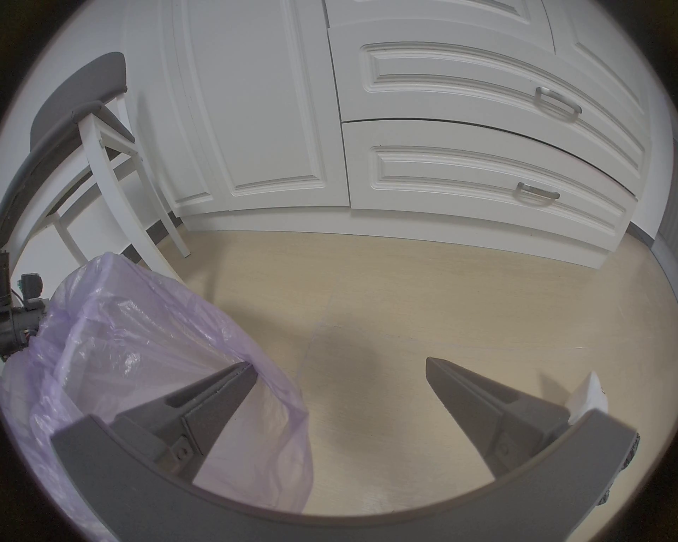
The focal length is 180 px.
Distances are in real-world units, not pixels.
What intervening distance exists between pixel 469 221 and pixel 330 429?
17.94 inches

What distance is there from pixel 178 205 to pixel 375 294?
831 mm

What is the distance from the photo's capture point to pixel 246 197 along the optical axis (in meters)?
0.46

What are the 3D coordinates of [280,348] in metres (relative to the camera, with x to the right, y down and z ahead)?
(-0.095, 0.126, 0.276)

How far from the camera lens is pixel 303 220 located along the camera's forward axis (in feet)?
1.59

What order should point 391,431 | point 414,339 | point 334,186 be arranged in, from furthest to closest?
point 334,186 → point 414,339 → point 391,431

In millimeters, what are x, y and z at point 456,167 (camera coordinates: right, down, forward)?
(217, -190, 274)

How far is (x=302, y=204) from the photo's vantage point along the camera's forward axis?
1.433ft

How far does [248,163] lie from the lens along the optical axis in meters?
0.39

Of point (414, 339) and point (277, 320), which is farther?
point (277, 320)

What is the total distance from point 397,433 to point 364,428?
0.132 ft

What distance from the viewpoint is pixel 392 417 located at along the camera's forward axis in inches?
7.29

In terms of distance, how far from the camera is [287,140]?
329 mm

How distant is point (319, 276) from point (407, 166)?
0.28m

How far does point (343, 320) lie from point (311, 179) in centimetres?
31.0

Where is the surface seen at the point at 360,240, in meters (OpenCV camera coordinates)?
(0.053, -0.076, 0.453)

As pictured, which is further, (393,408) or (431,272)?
(431,272)

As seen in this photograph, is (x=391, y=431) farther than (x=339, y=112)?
No

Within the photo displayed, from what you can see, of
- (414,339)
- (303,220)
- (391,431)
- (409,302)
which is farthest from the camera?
(303,220)

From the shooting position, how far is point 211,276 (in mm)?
433

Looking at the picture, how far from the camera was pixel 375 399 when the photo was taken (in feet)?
0.67

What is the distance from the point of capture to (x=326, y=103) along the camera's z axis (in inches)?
10.22

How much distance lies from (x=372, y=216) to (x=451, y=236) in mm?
194
